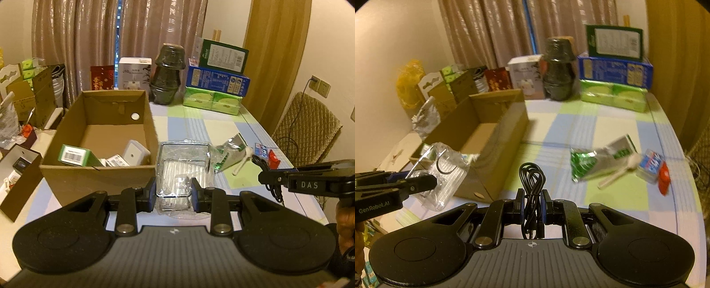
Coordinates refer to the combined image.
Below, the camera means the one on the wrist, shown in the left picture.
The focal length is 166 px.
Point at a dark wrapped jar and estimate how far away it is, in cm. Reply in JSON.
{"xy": [166, 75], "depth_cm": 64.5}
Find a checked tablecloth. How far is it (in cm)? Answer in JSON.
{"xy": [199, 128], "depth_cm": 61.5}
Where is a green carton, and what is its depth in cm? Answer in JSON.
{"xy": [75, 155], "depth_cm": 23.0}
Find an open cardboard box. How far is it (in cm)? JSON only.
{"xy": [72, 177], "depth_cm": 22.6}
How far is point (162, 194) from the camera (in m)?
0.150
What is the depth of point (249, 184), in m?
0.419
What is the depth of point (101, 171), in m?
0.231
